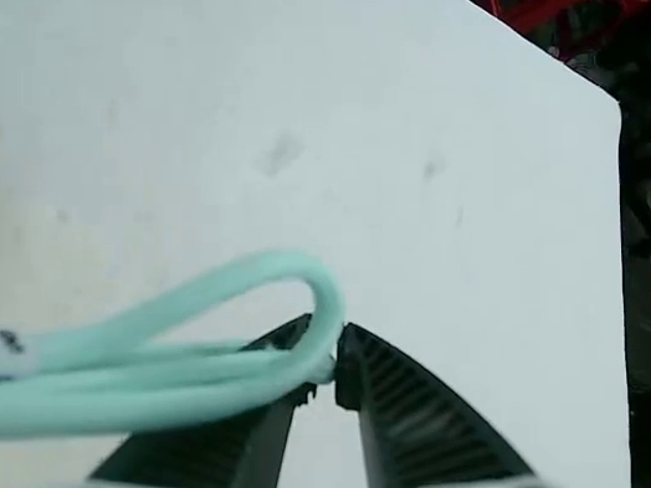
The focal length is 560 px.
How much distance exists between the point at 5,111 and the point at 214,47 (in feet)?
0.377

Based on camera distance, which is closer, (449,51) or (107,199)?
(107,199)

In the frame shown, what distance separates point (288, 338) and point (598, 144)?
497 mm

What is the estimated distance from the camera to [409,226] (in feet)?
1.225

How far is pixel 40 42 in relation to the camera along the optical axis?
27.2cm

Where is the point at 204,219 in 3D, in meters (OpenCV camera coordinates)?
(-0.063, -0.013, 0.297)

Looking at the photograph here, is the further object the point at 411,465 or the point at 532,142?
the point at 532,142

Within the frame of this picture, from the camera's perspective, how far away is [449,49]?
43.7 centimetres

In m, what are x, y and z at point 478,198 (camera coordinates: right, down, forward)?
(0.116, -0.035, 0.418)

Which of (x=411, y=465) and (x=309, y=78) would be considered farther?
(x=309, y=78)

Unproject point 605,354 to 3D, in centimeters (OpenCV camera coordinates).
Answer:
(23.5, 9.3, 46.0)

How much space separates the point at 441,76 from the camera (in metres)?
0.425

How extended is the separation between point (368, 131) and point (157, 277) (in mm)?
172

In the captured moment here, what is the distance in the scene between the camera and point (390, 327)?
1.140 ft

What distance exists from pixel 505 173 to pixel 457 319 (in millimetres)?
136

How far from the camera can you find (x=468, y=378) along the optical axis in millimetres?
373

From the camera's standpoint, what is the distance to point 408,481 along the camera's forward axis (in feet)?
0.275

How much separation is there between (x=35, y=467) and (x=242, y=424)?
18.5 centimetres

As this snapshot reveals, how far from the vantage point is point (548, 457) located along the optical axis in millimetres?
397

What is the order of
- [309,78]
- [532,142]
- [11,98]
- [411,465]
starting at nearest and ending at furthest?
[411,465] → [11,98] → [309,78] → [532,142]

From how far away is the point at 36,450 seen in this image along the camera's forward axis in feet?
0.788

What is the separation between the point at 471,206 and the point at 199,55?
217 mm

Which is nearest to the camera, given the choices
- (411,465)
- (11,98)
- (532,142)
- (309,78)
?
(411,465)
